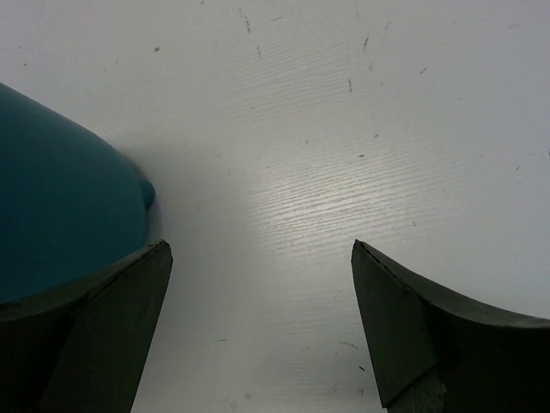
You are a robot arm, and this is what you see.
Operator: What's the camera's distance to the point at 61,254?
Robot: Approx. 231 millimeters.
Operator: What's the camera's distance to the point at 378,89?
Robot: Approx. 302 millimeters.
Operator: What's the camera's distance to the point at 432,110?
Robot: Approx. 285 millimeters.
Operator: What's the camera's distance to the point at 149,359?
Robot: Approx. 328 millimeters.
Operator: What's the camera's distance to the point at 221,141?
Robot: Approx. 341 millimeters.
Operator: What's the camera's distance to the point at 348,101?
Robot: Approx. 308 millimeters.
